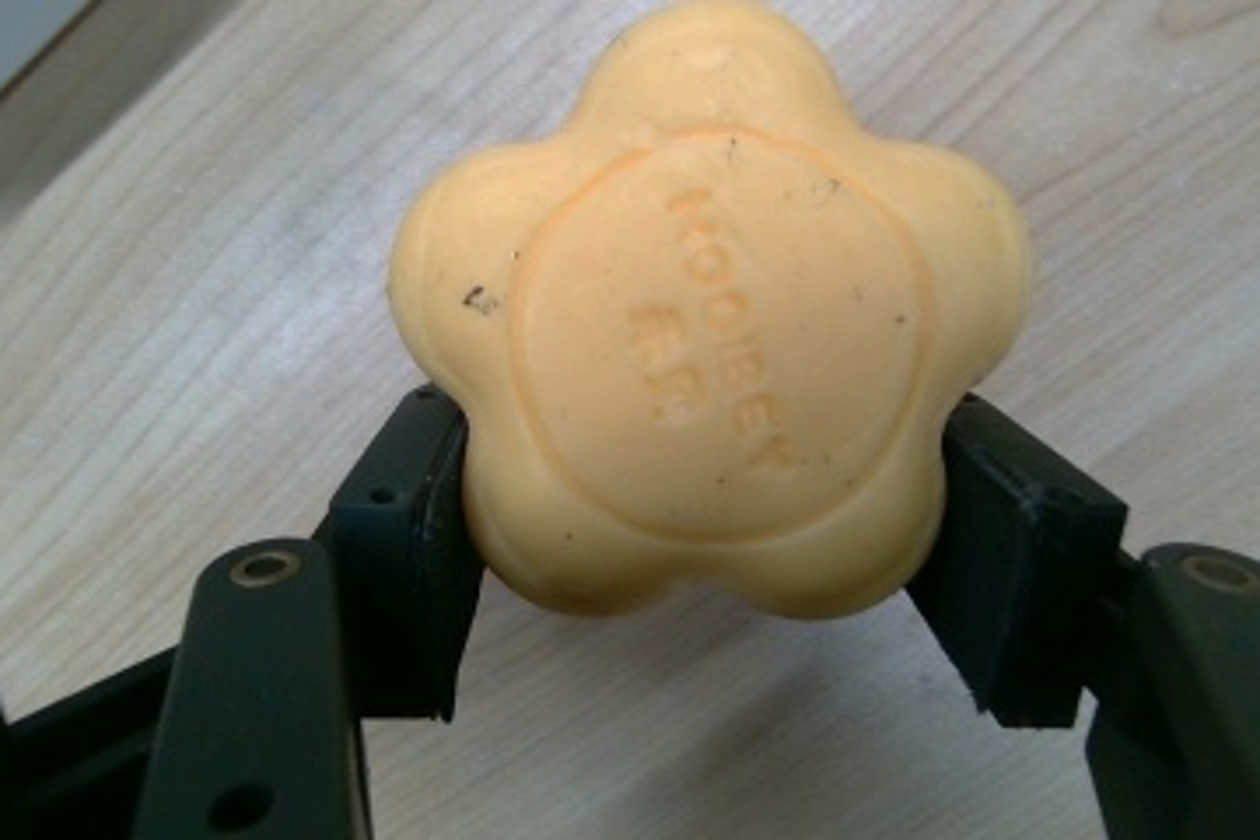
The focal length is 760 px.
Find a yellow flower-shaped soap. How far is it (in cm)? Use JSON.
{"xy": [708, 288], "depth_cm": 6.3}
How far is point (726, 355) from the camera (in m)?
0.064
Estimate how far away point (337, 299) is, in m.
0.121
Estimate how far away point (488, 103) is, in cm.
11.5
